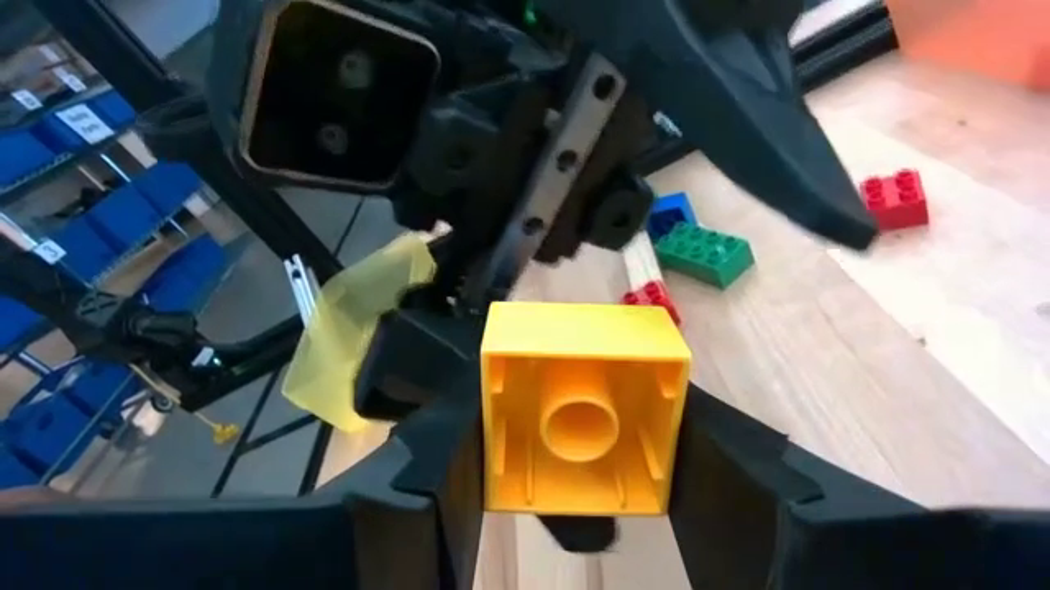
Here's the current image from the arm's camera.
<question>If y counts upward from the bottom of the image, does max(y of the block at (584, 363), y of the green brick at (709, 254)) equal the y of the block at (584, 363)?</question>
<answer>No</answer>
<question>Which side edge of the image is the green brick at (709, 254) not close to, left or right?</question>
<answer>Left</answer>
